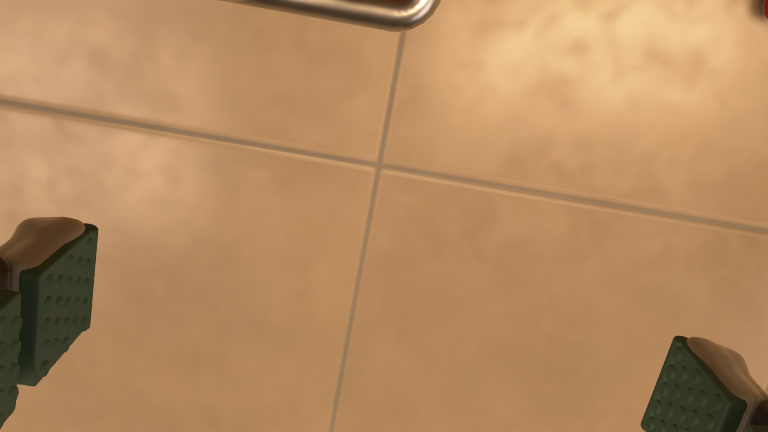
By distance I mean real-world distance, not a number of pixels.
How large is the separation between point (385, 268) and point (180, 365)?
16.0 centimetres

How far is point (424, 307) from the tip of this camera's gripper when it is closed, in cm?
34.5

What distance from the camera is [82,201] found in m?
0.462

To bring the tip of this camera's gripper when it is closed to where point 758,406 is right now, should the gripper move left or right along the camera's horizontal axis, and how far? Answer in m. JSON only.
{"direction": "right", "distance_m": 0.065}

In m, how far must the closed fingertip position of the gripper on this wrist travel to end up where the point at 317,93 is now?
0.311

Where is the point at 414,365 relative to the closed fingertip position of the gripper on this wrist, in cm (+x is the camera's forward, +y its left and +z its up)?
(35.7, -2.1, -8.1)

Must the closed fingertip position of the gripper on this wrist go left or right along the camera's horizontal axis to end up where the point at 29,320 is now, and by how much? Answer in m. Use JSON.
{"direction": "left", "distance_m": 0.059}

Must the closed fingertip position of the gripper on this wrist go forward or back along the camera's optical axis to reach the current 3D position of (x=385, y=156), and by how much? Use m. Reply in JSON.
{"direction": "forward", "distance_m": 0.306}

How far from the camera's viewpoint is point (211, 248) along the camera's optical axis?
1.555ft

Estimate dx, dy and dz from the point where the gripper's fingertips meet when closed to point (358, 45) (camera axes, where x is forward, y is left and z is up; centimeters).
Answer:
(28.3, 1.5, 12.4)

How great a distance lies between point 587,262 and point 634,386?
10.4cm

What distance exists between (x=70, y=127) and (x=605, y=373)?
1.277 ft

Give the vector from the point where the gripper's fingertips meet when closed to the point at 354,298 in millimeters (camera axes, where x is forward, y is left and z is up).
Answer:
(339, 20, -32)

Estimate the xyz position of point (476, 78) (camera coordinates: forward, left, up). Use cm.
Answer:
(43.8, -5.6, 8.3)

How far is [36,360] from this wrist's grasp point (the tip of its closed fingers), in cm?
6.4

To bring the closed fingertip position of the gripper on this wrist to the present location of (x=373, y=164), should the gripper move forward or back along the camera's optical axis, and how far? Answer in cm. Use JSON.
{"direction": "forward", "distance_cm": 30.8}

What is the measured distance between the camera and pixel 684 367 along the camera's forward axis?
0.466 ft

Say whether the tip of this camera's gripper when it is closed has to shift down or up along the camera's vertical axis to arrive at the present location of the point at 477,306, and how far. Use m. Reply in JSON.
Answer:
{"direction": "down", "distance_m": 0.038}

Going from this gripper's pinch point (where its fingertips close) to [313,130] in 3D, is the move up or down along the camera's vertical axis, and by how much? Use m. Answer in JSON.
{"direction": "up", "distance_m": 0.076}

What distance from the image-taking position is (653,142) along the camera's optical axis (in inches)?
17.80
